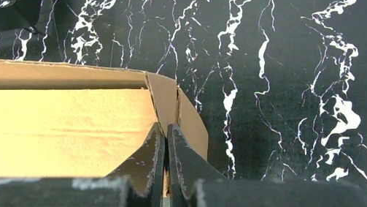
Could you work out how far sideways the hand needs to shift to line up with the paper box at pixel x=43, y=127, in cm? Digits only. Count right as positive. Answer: -7.8
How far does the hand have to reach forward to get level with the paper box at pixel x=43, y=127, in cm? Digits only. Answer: 1.9
